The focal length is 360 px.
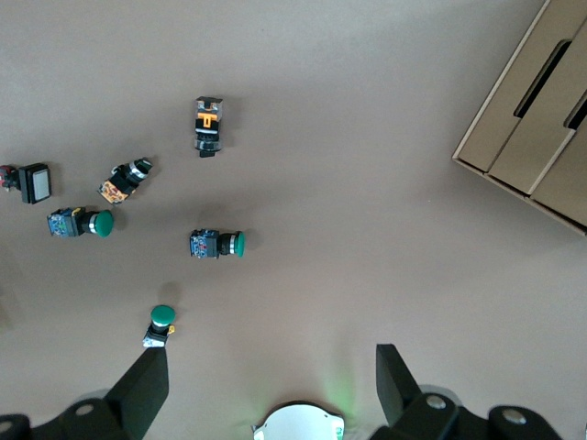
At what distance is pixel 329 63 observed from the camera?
0.457 m

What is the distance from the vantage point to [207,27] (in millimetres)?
433

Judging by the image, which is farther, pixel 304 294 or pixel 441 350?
pixel 441 350

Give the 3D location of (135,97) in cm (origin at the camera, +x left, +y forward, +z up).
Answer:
(21.1, 46.3, 16.3)

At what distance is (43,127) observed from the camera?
473 mm

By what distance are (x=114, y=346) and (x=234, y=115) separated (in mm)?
469

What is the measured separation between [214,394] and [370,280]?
1.267 ft

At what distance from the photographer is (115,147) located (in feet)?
1.600

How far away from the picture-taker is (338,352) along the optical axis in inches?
26.10

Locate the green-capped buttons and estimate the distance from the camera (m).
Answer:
(217, 244), 0.530 m

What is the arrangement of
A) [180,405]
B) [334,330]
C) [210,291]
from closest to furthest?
[210,291]
[334,330]
[180,405]

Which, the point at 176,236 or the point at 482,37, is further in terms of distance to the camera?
the point at 176,236

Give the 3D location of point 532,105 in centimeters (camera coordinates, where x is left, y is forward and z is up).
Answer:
(-26.8, 39.7, 13.1)

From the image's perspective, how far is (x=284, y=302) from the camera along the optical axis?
2.002 feet

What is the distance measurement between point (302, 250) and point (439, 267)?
9.26 inches

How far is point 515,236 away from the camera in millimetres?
576

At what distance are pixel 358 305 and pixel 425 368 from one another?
8.44 inches

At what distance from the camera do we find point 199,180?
1.684 feet
